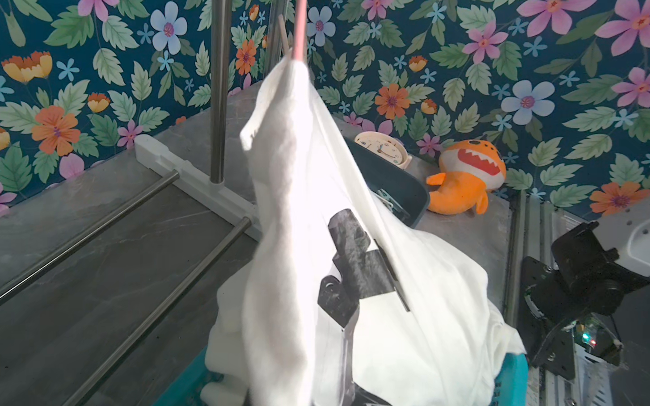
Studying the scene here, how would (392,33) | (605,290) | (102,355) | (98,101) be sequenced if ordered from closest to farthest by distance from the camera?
(102,355) < (605,290) < (98,101) < (392,33)

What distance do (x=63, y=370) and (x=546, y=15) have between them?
35.56 inches

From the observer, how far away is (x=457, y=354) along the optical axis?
0.288 meters

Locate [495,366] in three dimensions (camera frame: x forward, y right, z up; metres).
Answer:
(0.344, 0.173, -0.159)

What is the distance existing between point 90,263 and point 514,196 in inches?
34.09

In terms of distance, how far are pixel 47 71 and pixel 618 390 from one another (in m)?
0.931

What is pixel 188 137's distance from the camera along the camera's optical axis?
622 millimetres

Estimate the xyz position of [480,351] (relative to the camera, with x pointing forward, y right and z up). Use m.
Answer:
(0.311, 0.144, -0.131)

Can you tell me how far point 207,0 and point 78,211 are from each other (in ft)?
1.526

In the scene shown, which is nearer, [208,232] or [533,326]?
[208,232]

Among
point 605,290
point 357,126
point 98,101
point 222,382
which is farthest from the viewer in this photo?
point 357,126

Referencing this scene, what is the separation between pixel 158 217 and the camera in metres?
0.462

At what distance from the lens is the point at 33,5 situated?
0.343 m

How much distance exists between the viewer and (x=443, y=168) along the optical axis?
2.252ft

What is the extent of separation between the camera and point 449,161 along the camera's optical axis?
2.206 ft

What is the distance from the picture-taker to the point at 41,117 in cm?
40.5

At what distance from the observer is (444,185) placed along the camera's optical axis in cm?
64.9

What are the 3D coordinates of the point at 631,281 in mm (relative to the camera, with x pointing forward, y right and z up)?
(421, 364, -88)

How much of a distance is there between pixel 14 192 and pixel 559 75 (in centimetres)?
99.6

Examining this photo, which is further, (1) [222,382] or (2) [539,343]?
(2) [539,343]

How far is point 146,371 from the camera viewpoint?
0.323 meters

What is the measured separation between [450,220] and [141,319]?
1.888 ft
